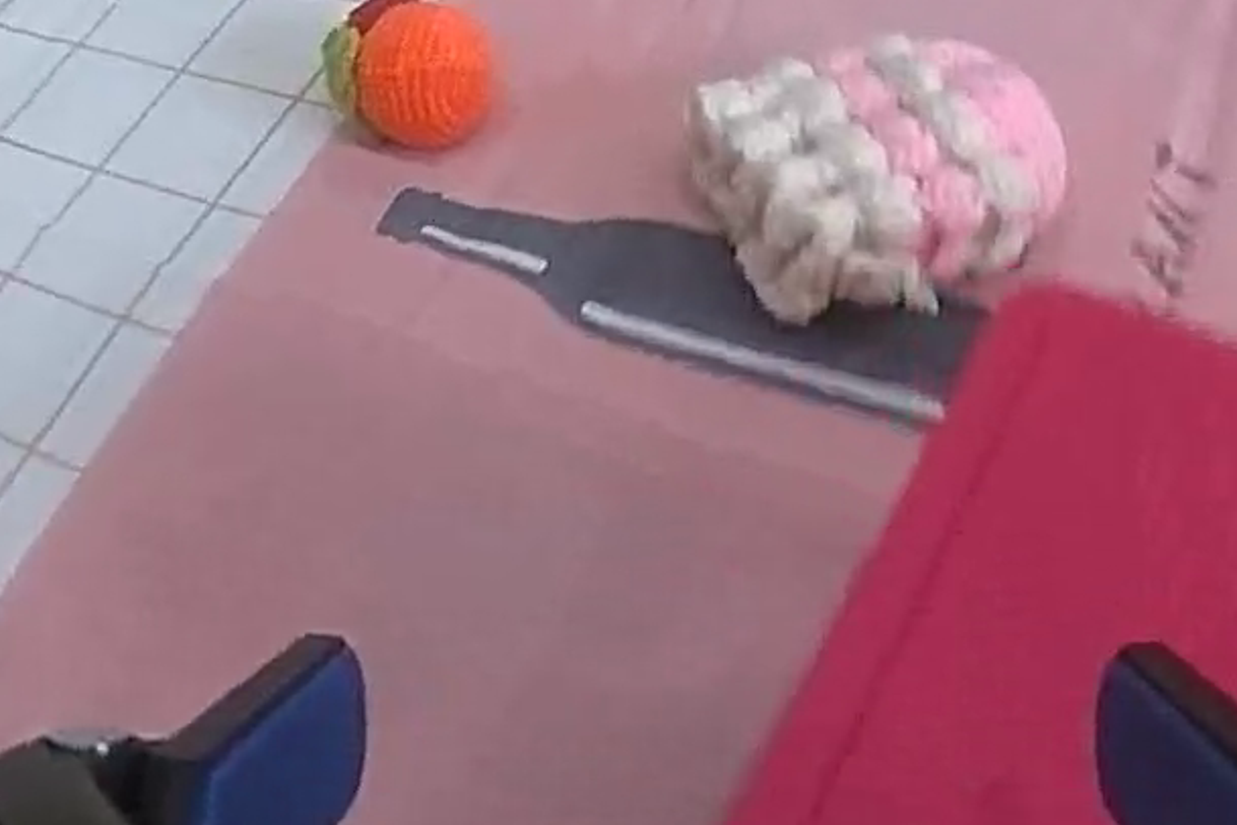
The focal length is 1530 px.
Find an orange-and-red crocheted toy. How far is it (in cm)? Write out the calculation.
Position in the image: (415, 68)
Edges: (327, 42), (494, 98)
Span in the image = √((494 − 327)² + (98 − 42)²) = 176 px
Physical span ≈ 5.2 cm
Depth = focal length × physical span ÷ span in the image = 1530 × 5.2 ÷ 176 = 45.2 cm
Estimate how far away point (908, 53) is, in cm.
40.7
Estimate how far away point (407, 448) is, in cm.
37.8
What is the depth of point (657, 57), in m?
0.463
